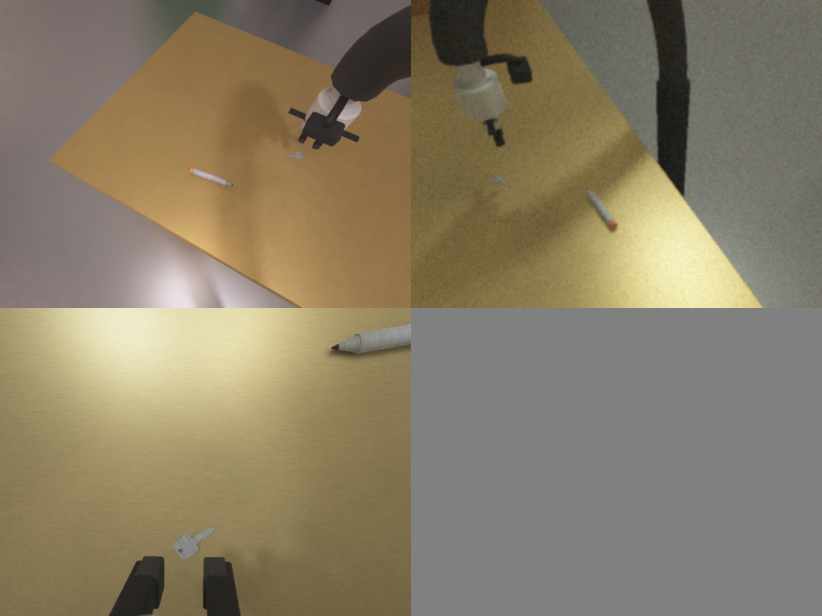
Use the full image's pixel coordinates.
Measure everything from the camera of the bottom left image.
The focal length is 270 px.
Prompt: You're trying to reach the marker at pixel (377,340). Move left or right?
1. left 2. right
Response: 2. right

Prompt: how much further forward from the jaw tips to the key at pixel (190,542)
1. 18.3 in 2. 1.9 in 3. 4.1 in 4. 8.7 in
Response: 3. 4.1 in

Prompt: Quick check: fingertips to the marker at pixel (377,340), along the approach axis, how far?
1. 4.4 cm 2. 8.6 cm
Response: 2. 8.6 cm

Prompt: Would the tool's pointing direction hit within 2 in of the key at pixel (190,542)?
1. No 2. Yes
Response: 2. Yes

